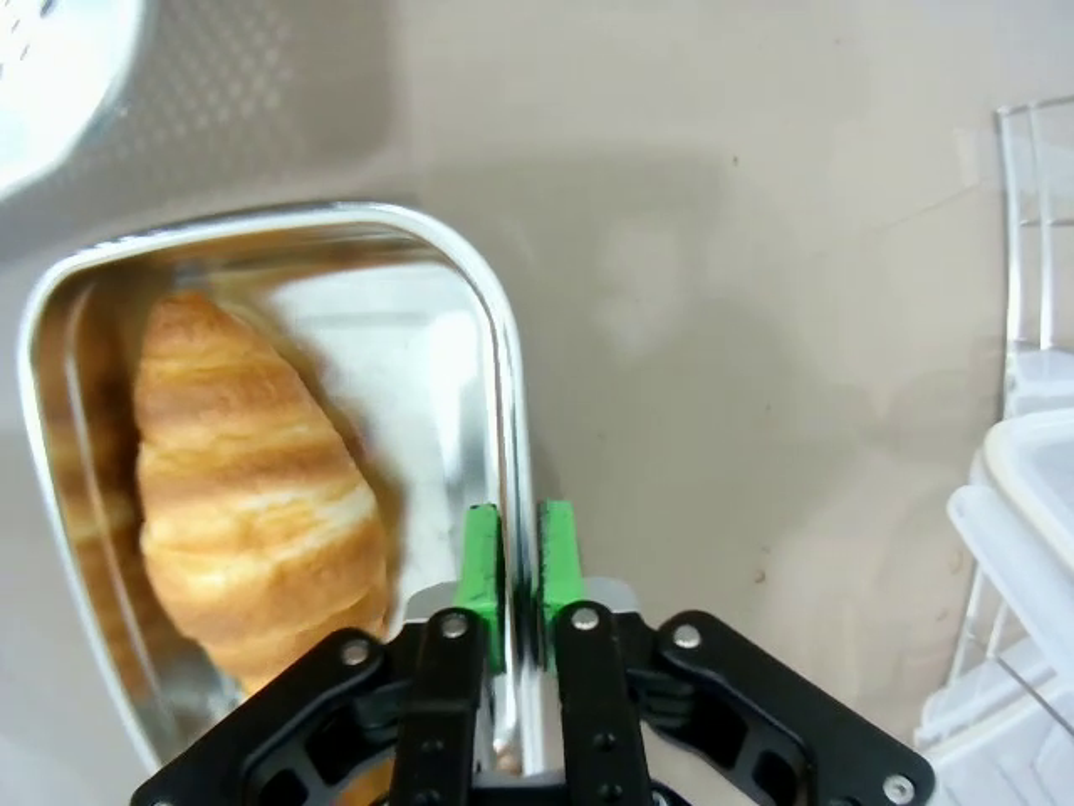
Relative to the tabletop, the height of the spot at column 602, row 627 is 73 mm.
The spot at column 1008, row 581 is 87 mm above the tabletop.
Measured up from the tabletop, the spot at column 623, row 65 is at 0 mm.
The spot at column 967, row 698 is 21 mm above the tabletop.
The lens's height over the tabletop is 164 mm.
